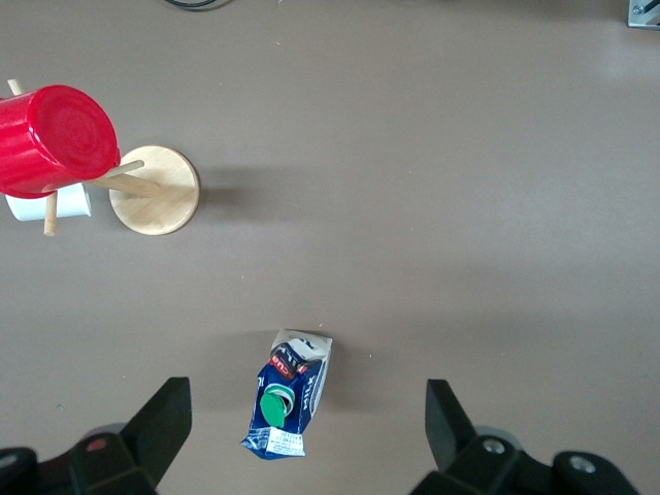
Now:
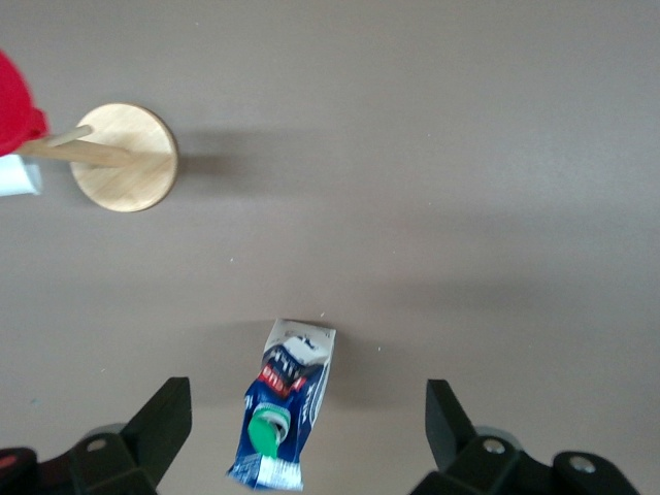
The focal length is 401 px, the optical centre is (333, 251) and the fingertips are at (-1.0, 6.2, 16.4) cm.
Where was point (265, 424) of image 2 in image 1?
[275, 397]
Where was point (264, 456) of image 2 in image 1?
[272, 428]
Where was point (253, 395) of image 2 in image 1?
[264, 377]
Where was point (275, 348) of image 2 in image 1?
[281, 345]
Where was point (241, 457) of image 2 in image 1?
[253, 429]
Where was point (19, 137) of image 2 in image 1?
[108, 167]
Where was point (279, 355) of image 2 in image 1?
[285, 349]
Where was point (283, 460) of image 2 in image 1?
[288, 432]
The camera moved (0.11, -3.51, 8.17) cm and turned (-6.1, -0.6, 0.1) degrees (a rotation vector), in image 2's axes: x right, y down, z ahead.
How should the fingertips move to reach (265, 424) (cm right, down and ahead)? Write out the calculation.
In image 1: (275, 397)
Lens distortion: small
With the camera's turn undone = (275, 397) rotated by (6.1, 0.6, -0.1) degrees = (281, 350)
Disparity in y = 350 − 424 = -74 px
Pixels from centre = 350 − 251 = 99 px
Depth = (focal length × move down − pixels from centre × move ahead) / disparity = (401 × (-3.51) − 99 × 8.17) / (-74) = (-1407.51 − 808.83) / (-74) = -2216.34 / (-74) = 30.0 cm
Right of the camera = (x − centre x) × depth / focal length = (265 − 333) × 30.0 / 401 = -5.1 cm
Down from the camera = (y − centre y) × depth / focal length = (424 − 251) × 30.0 / 401 = 12.9 cm
From the fingertips = (right, down, depth) − fingertips = (-5.1, 12.9, 30.0) − (-1.0, 6.2, 16.4) = (-4.1, 6.7, 13.6) cm
Between the fingers? no
